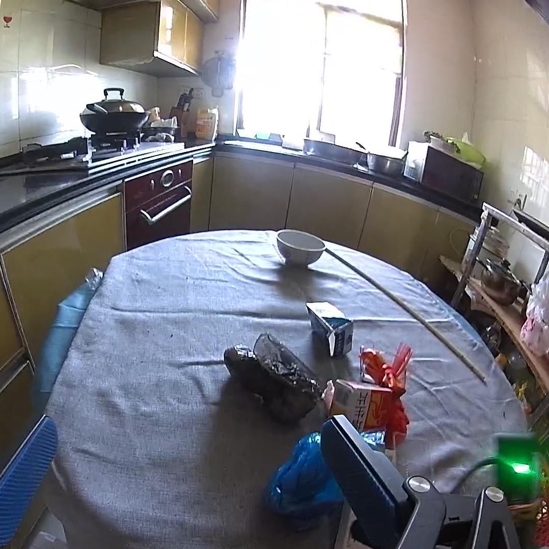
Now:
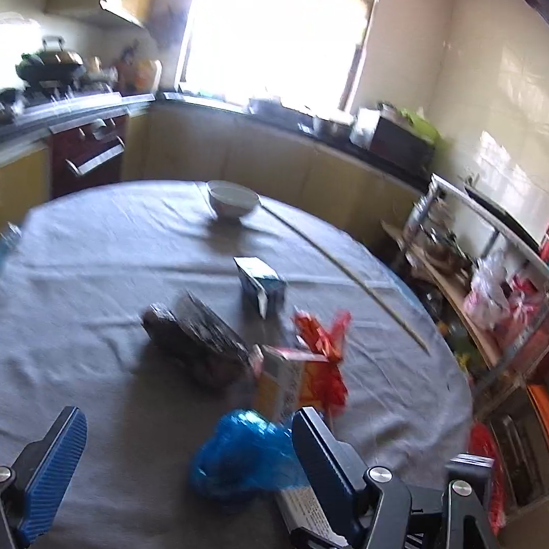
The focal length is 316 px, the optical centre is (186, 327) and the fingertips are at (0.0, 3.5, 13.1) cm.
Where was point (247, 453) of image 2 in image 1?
[319, 470]
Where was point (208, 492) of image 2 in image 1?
[283, 508]
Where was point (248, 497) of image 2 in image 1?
[319, 511]
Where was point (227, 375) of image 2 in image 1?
[302, 408]
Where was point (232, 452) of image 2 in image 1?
[306, 471]
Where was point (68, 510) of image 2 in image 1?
[153, 524]
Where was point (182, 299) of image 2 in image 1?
[262, 339]
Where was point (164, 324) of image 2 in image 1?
[245, 363]
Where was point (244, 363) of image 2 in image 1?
[317, 396]
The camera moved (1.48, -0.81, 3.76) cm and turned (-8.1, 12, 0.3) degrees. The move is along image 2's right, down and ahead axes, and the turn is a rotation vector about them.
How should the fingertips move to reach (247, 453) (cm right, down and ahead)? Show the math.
Match in image 1: (319, 470)
Lens distortion: too large to triangulate
Depth ≈ 19.5 cm
Right of the camera ≈ 4.1 cm
Down from the camera ≈ 8.3 cm
From the fingertips = (right, down, depth) - fingertips = (4.1, 8.3, 19.5) - (0.0, 3.5, 13.1) = (4.1, 4.8, 6.4) cm
Is that point where the fingertips would close? no
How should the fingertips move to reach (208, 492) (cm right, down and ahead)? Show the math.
Match in image 1: (283, 508)
Lens distortion: too large to triangulate
Depth ≈ 21.3 cm
Right of the camera ≈ 1.6 cm
Down from the camera ≈ 12.3 cm
From the fingertips = (right, down, depth) - fingertips = (1.6, 12.3, 21.3) - (0.0, 3.5, 13.1) = (1.6, 8.8, 8.2) cm
Is that point where the fingertips would close? no
